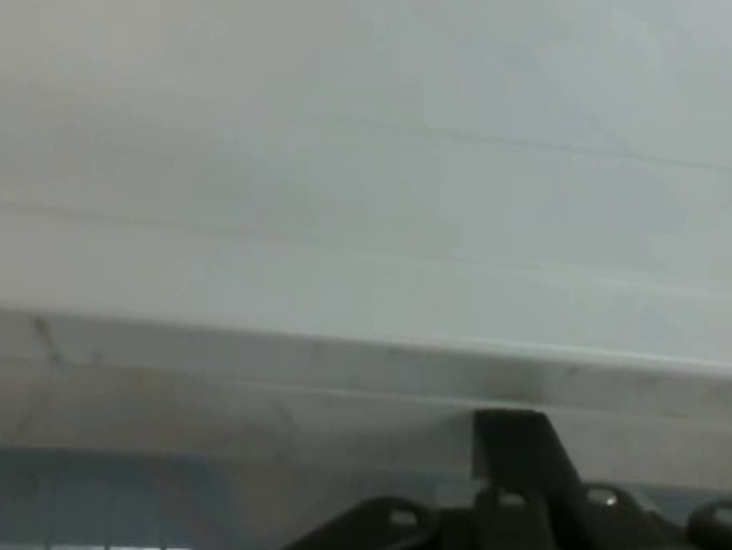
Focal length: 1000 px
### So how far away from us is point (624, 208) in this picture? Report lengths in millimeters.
It's about 211 mm away.

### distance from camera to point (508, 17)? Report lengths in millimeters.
It's about 236 mm away.

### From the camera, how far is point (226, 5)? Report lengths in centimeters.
I'd estimate 21.9 cm.

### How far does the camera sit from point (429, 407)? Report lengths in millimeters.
Maybe 190 mm.

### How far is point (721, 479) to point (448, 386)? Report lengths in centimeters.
It's about 7.1 cm.

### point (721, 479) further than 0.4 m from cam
No

